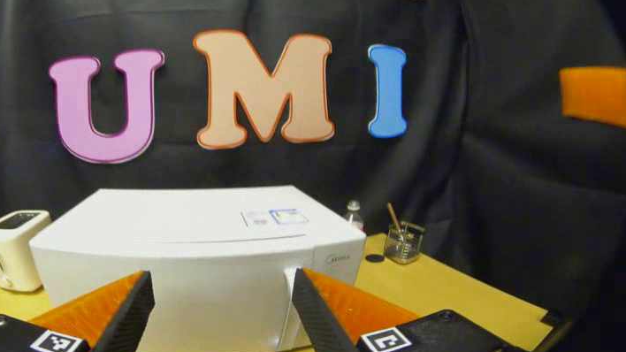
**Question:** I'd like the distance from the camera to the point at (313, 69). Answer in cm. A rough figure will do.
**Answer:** That's 67 cm.

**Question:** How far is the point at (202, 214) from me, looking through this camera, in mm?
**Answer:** Somewhere near 357 mm.

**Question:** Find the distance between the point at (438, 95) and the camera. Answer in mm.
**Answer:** That's 867 mm.

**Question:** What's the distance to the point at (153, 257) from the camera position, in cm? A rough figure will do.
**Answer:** Its depth is about 23 cm.

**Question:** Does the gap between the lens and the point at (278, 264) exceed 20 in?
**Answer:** no

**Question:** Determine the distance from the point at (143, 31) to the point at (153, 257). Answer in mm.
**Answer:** Approximately 592 mm.

